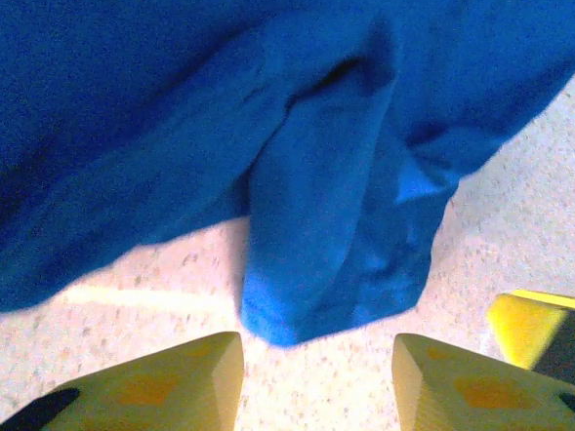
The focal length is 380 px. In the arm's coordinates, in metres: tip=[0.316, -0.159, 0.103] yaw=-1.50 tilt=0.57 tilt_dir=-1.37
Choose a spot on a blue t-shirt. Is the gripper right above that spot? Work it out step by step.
Blue t-shirt: pixel (332, 261)
Going straight down, the gripper lands at: (209, 225)
Offset right in the image ≈ 0.051 m
Offset up in the image ≈ -0.025 m
Image right, in the arm's axes = (cos(yaw), sin(yaw)) = (cos(-1.50), sin(-1.50)) = (0.071, -0.997)
Image up, in the arm's axes = (-sin(yaw), cos(yaw)) = (0.997, 0.071)
Move = offset right · image right + offset up · image up = 0.051 · (0.071, -0.997) + (-0.025) · (0.997, 0.071) = (-0.021, -0.053) m
Goal = tip + move = (0.316, -0.159) + (-0.021, -0.053) = (0.295, -0.212) m
Length of the move = √((-0.021)² + (-0.053)²) = 0.057 m
Lined up (within 0.02 m)? 0.057 ≥ 0.02, so no
